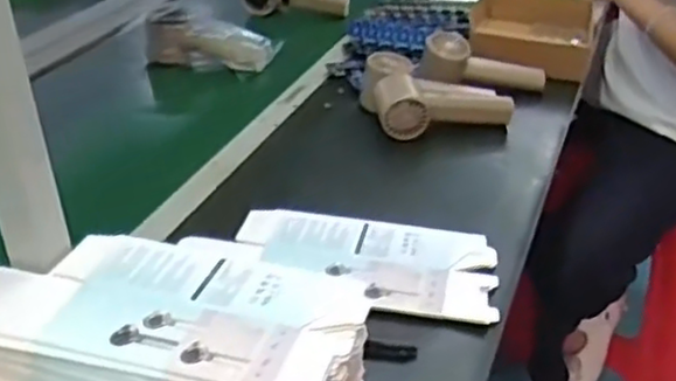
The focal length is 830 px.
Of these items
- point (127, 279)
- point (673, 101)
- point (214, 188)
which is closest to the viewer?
point (127, 279)

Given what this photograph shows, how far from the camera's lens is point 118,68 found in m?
1.169

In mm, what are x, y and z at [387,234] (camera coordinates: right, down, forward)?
(45, 40, 751)

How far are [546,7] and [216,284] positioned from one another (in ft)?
2.597

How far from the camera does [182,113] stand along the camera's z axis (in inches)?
40.79

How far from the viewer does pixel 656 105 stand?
1.324 metres

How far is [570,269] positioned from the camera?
1.176 metres

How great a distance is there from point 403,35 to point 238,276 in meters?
0.570

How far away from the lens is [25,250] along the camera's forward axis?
611 millimetres

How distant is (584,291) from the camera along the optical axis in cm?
117.7

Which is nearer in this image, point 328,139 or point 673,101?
point 328,139

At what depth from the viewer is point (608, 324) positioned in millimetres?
1485

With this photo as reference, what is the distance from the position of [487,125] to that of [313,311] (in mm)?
459

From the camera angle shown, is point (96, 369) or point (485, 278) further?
point (485, 278)

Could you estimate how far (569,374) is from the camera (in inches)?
54.68

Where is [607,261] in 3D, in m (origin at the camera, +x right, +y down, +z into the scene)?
(0.387, 0.102, 1.158)

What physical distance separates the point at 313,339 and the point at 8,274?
23.0cm

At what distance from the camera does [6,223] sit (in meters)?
0.601

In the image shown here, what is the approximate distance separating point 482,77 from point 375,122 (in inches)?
6.73

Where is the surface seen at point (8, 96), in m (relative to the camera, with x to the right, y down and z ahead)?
(-0.210, -0.061, 0.559)

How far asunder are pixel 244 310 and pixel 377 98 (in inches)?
16.50

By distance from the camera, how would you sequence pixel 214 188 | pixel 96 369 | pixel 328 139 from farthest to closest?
pixel 328 139, pixel 214 188, pixel 96 369

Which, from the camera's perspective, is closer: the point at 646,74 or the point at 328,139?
the point at 328,139
